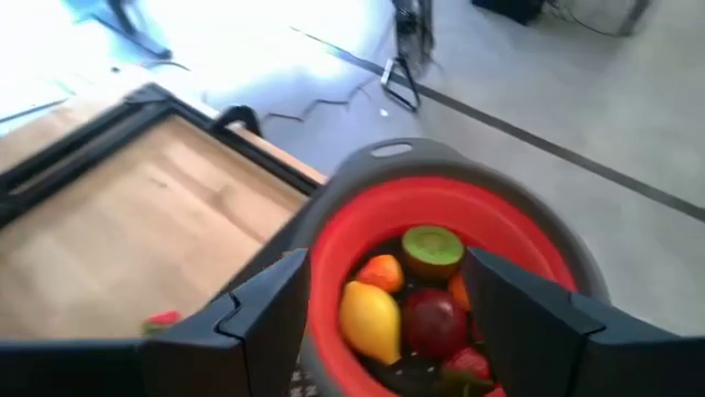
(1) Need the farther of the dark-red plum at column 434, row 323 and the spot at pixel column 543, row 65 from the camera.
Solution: The spot at pixel column 543, row 65 is the farther one.
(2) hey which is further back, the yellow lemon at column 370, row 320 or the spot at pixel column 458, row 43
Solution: Probably the spot at pixel column 458, row 43.
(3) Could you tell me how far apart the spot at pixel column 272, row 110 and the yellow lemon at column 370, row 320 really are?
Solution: About 1.80 m, straight-line.
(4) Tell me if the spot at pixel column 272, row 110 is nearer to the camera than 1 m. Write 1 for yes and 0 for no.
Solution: 0
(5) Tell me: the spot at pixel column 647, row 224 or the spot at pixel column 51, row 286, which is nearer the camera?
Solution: I'd say the spot at pixel column 51, row 286.
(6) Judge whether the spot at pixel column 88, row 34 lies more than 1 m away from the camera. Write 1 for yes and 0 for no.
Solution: 1
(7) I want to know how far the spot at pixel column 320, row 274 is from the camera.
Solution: I'd estimate 0.26 m.
